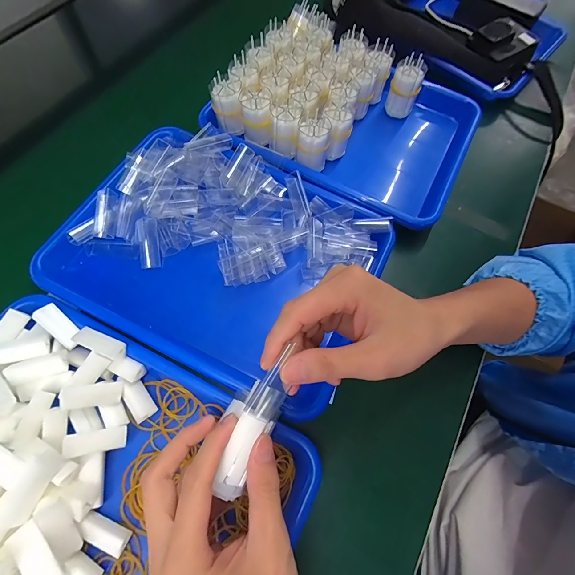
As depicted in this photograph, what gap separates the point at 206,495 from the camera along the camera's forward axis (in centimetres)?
17.9

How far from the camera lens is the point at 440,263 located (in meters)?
0.392

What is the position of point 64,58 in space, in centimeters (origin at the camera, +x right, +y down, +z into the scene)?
(-100.3, -103.1, 141.3)

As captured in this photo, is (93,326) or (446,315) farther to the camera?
(93,326)

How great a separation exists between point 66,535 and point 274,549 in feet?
0.555

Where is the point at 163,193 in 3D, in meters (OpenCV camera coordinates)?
(-0.141, -0.107, 0.359)

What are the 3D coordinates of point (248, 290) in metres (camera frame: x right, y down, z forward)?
(-0.044, 0.003, 0.351)

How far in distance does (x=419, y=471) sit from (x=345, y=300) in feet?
0.790

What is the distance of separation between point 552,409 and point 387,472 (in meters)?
0.180

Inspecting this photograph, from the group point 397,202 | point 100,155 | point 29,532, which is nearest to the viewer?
point 29,532

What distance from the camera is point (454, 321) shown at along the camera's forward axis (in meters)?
0.236

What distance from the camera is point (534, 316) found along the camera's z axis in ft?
0.937

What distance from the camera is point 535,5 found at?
528mm

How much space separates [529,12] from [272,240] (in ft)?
2.024

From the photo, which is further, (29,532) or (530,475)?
(530,475)

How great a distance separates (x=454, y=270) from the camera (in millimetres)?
385

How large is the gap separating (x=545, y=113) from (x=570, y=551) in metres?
0.575

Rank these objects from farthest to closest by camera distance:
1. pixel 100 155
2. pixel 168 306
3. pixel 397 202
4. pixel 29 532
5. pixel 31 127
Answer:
pixel 100 155
pixel 31 127
pixel 397 202
pixel 168 306
pixel 29 532

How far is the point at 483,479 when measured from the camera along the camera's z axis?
37.5 cm

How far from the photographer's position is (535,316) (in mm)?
285

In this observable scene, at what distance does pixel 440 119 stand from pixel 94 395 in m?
0.559

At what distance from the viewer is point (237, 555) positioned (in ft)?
0.590

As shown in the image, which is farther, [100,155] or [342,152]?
[100,155]
